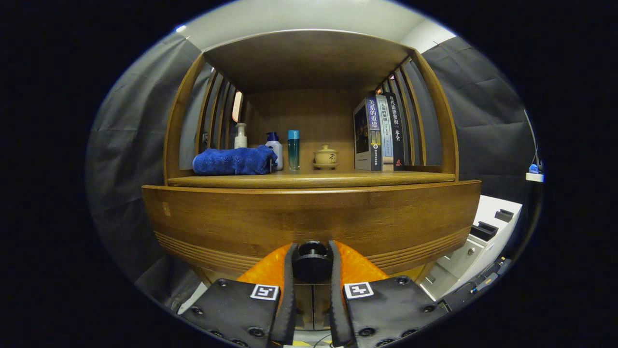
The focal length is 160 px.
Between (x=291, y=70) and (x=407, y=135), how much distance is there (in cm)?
43.7

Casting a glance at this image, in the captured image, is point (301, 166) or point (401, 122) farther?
point (301, 166)

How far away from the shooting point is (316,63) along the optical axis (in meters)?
0.363

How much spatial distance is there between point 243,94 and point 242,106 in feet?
0.221

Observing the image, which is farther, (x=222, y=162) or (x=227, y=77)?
(x=227, y=77)

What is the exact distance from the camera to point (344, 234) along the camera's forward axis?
0.160 m

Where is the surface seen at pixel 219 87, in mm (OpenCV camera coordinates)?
(-293, -338, 349)

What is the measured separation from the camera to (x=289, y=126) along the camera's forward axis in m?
0.571

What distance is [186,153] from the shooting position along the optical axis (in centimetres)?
84.0

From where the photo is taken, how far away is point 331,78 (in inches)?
18.16

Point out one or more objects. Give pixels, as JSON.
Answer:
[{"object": "tabletop", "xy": [309, 180]}, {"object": "drawer knob", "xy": [312, 261]}]

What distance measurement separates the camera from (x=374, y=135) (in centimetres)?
39.1

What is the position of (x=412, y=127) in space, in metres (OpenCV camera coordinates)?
(0.272, -0.165, 0.346)

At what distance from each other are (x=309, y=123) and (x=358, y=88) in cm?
28.1

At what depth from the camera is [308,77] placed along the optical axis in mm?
460

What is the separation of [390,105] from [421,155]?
19.5 cm

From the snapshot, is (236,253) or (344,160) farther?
(344,160)

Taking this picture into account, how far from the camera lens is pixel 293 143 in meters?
0.507
